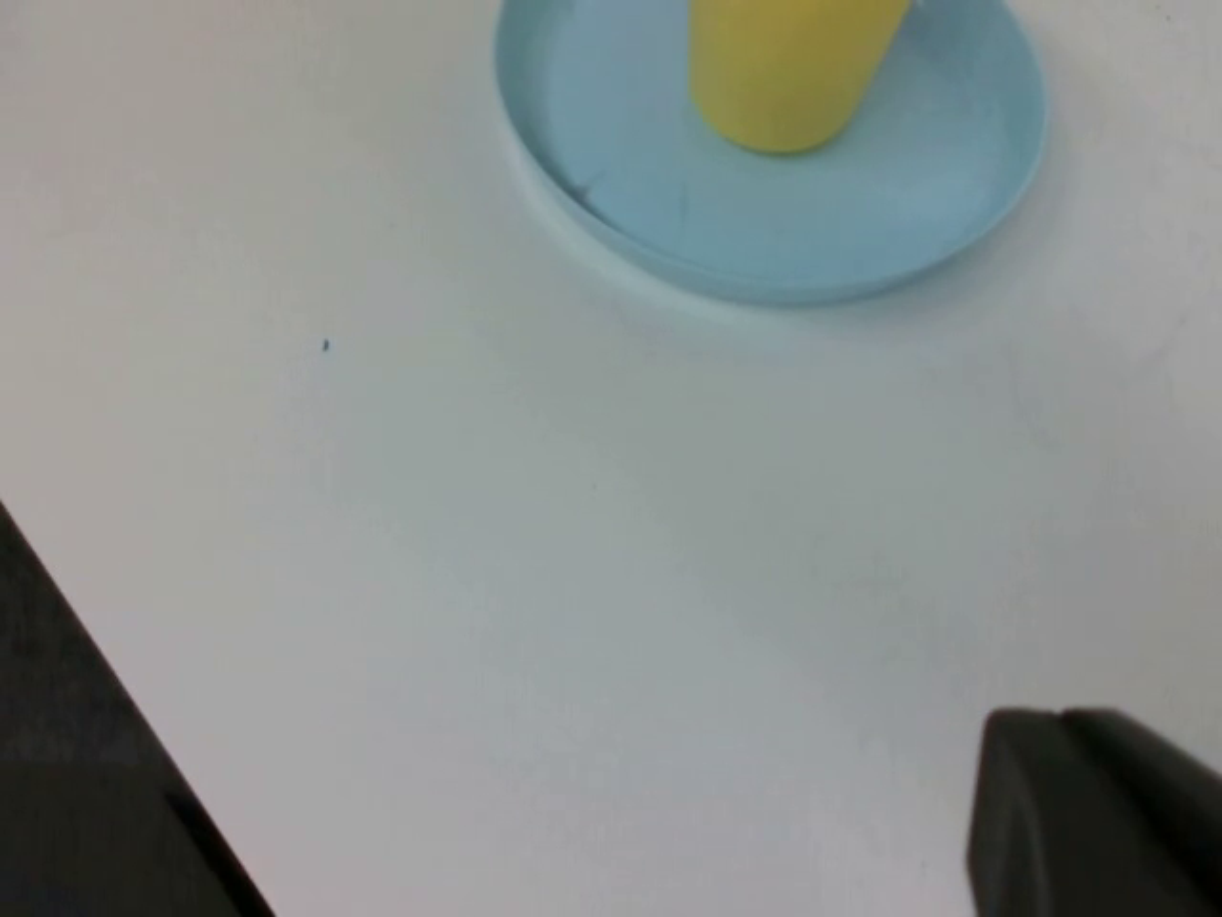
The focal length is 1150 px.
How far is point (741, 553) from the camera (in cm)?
31.8
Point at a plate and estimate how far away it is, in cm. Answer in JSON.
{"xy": [650, 190], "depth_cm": 37.0}
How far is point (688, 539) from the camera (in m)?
0.32
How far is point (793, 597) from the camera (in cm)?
31.3
